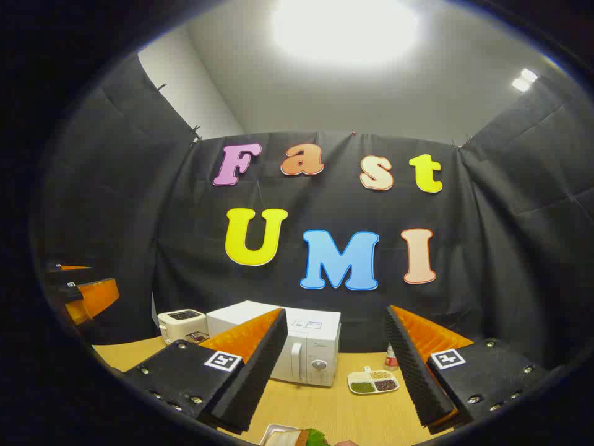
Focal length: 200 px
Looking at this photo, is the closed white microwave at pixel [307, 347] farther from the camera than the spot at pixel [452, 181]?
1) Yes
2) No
2)
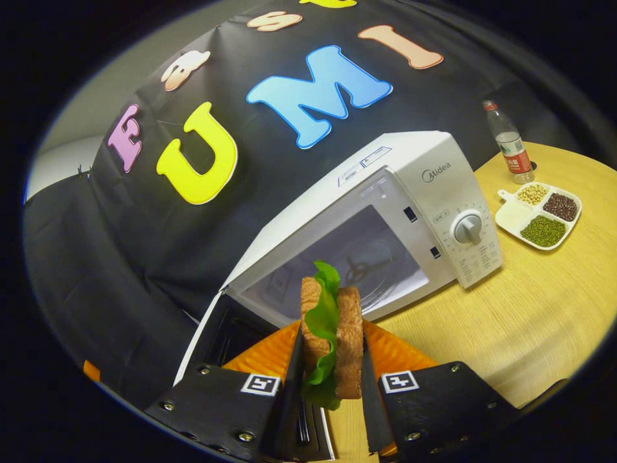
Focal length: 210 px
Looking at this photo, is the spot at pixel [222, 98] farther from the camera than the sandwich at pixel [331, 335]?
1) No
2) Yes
2)
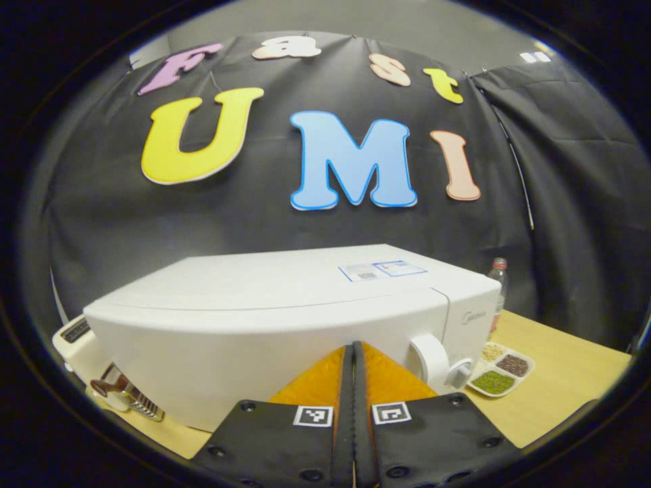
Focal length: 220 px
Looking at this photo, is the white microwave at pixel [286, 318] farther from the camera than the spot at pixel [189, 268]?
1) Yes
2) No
2)
